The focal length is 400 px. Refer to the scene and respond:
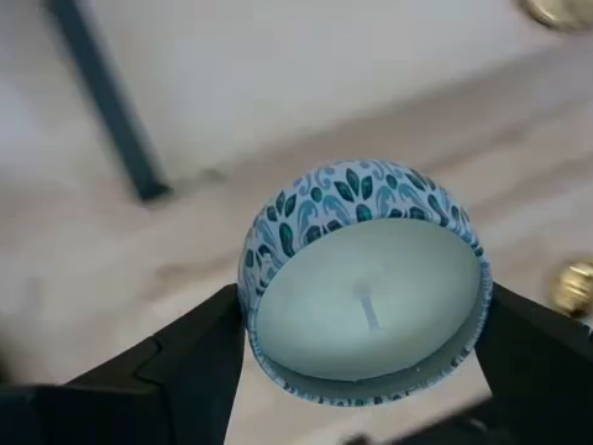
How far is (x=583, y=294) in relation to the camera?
13.94 inches

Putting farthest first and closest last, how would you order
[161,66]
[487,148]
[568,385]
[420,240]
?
[487,148]
[161,66]
[420,240]
[568,385]

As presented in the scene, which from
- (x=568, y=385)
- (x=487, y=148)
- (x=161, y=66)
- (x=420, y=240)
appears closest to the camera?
(x=568, y=385)

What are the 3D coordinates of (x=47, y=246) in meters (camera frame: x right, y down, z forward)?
(-0.198, 0.019, 0.326)

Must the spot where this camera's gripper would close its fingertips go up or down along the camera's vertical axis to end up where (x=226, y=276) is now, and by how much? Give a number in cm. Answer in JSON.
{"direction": "down", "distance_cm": 2.5}

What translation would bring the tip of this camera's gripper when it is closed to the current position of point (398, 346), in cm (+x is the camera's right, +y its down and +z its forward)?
(1.1, 1.2, -0.7)

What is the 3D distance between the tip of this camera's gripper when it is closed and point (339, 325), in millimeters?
13

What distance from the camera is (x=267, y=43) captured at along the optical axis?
0.305 m

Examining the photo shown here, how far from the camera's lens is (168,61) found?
11.95 inches

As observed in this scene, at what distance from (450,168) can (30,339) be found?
379 millimetres

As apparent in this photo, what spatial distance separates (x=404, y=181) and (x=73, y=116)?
0.990 feet

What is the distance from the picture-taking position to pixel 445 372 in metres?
0.098

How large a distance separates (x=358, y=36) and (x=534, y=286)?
270mm

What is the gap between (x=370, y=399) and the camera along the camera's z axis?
0.101 metres

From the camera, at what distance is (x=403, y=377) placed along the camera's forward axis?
0.337 ft

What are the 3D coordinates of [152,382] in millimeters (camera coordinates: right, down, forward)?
(-21, 24, 60)

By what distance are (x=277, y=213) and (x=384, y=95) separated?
0.260 m

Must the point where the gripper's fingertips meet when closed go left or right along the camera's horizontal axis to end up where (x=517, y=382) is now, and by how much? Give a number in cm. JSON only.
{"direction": "right", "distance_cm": 3.0}

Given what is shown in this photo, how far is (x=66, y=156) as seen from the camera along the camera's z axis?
0.313m

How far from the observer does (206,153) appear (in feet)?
1.046

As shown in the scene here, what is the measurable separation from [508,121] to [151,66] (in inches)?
11.36

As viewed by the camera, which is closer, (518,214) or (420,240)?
(420,240)

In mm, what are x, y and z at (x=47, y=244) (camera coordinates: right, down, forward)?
(-198, 17, 326)

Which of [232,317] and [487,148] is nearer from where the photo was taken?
[232,317]

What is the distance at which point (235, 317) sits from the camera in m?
0.091

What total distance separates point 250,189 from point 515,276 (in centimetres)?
25.0
